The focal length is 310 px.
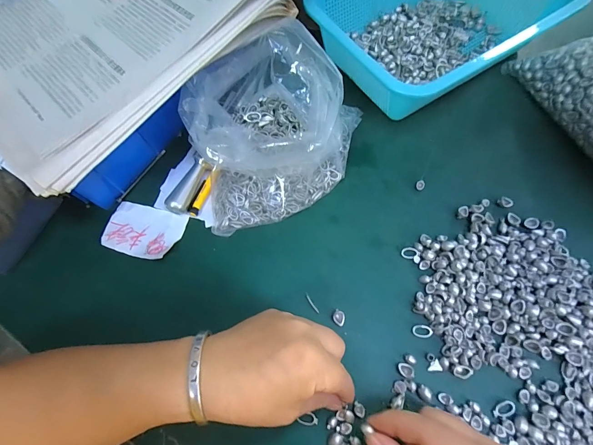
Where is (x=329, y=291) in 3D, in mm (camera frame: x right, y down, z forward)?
(30, 63, 284)

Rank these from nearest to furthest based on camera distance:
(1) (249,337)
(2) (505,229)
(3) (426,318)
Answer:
(1) (249,337) → (3) (426,318) → (2) (505,229)

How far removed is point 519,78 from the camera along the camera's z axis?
14.53 inches

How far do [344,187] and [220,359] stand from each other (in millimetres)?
199

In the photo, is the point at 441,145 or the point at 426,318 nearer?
the point at 426,318

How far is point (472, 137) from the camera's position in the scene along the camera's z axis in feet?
1.13

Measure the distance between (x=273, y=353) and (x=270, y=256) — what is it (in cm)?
11.6

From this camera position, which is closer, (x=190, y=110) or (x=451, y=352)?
(x=451, y=352)

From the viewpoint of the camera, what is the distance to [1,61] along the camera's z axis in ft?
0.85

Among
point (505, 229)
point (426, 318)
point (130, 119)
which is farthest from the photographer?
point (505, 229)

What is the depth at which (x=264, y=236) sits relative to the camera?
0.31 metres

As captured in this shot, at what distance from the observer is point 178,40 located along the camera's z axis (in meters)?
0.26

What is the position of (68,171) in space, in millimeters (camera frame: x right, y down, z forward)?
(-166, -37, 226)

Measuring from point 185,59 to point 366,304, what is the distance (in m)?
0.26

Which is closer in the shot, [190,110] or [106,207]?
[190,110]

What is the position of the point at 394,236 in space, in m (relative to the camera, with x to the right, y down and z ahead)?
(0.096, 0.014, 0.303)

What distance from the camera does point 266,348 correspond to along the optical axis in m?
0.20

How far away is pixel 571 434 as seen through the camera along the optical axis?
23.2 centimetres

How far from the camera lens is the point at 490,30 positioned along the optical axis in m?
0.40

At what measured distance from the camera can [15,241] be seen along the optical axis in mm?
281

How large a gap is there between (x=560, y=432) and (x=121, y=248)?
39.9cm

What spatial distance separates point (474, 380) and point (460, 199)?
166mm

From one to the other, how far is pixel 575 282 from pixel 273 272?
0.27 metres
